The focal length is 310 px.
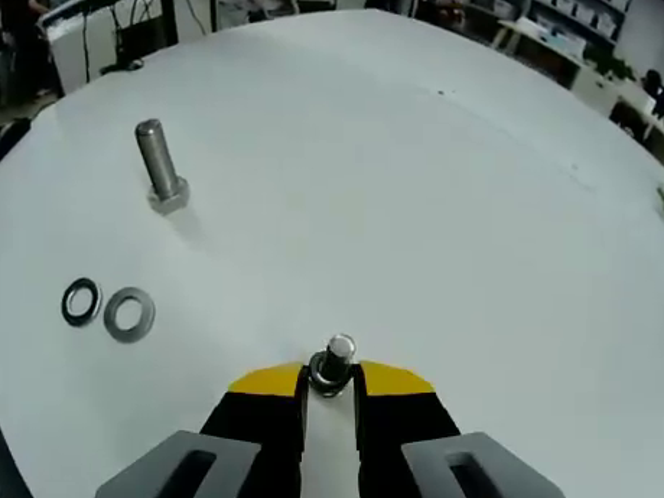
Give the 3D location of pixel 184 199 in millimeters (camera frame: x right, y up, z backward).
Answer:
(-109, 35, -205)

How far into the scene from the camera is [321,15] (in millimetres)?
649

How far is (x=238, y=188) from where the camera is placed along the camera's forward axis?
22.3 centimetres

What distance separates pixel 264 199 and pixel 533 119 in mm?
451

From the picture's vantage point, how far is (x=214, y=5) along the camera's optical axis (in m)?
1.351

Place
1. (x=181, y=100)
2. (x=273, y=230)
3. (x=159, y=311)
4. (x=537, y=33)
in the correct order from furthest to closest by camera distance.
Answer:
(x=537, y=33) > (x=181, y=100) > (x=273, y=230) > (x=159, y=311)

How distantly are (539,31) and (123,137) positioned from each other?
137.83 inches

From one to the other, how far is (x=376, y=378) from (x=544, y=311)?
0.561 feet

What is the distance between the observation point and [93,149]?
243 mm

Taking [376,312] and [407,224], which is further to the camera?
[407,224]

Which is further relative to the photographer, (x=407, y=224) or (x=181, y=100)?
(x=181, y=100)

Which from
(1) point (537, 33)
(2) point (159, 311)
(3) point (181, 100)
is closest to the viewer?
(2) point (159, 311)

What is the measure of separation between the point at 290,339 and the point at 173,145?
21.5 centimetres

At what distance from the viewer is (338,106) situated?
31.5 centimetres

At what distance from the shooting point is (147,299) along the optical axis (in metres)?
0.161

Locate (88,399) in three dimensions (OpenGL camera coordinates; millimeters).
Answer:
(-137, -90, -118)

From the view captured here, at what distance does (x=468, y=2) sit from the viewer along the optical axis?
3317 mm

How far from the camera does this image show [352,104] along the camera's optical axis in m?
0.321

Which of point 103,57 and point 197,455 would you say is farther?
point 103,57

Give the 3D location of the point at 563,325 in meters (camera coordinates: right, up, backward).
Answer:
(0.175, -0.061, -0.178)

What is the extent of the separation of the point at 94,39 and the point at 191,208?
2.113 meters

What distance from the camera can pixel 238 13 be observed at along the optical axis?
1.721 meters

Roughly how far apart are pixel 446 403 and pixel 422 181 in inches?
7.01
